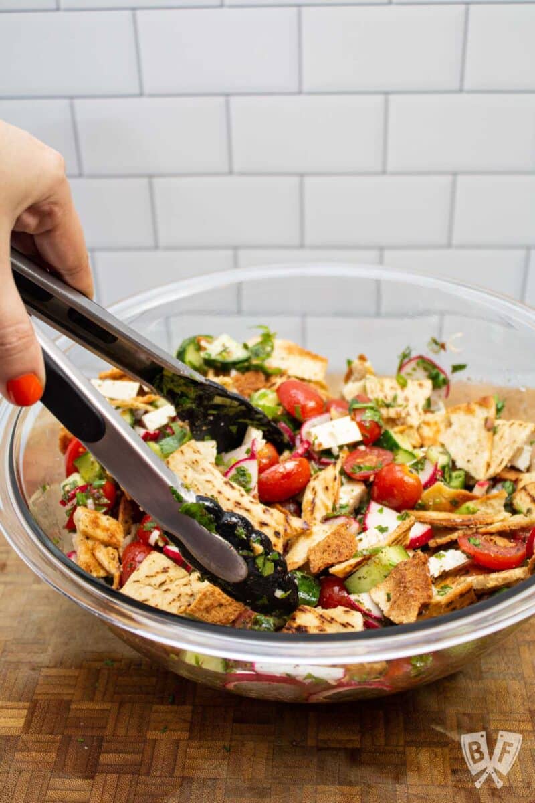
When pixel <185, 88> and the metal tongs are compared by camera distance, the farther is pixel <185, 88>.
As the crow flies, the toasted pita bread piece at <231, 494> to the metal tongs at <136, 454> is 8.4 centimeters.
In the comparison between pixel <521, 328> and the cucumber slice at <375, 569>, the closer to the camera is the cucumber slice at <375, 569>.
